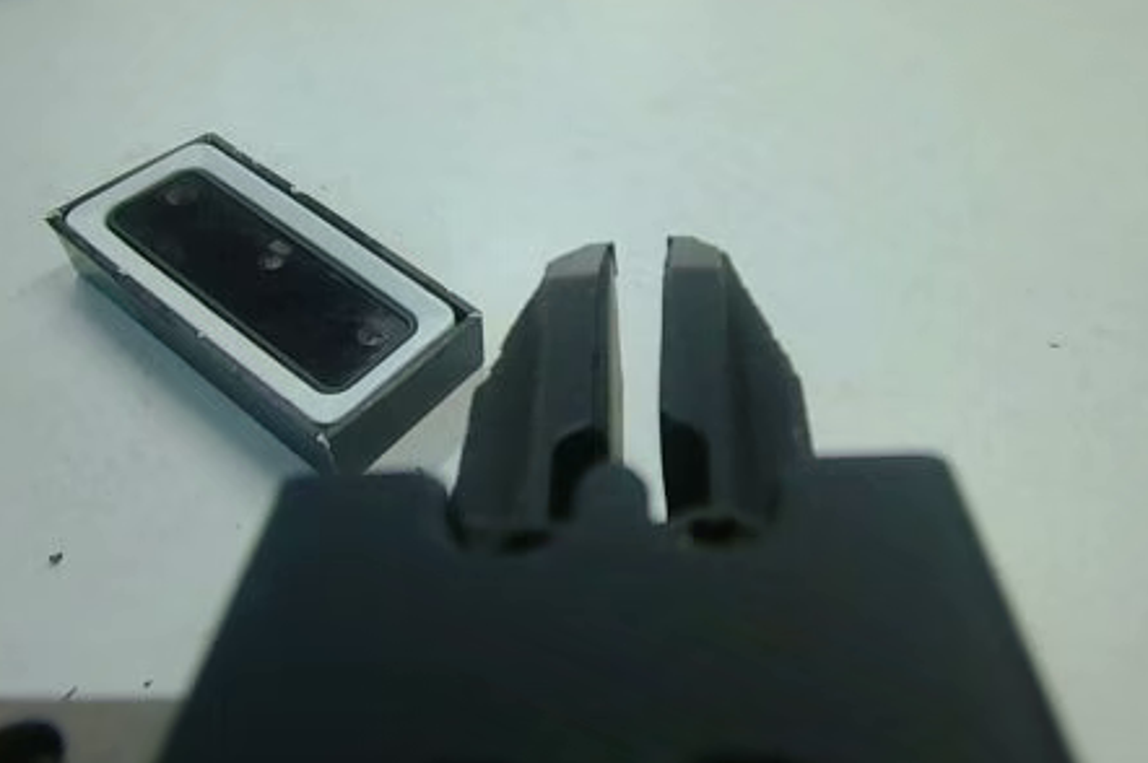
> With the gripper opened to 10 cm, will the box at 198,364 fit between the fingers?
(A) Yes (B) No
(A)
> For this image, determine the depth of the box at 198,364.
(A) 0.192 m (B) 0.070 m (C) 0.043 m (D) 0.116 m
(A)
